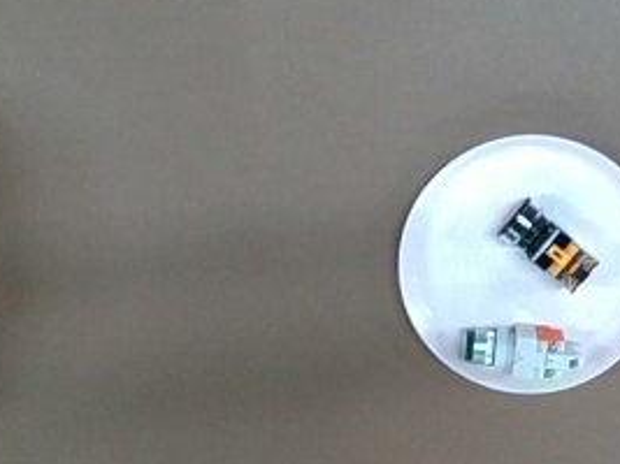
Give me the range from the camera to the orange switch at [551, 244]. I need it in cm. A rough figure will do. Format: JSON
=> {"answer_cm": 60}
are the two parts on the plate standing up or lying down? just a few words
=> lying on their sides
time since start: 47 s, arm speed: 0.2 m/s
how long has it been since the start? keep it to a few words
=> 47 seconds
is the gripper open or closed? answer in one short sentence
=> you can't tell, because its fingers aren't clearly in view.
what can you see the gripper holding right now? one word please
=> nothing
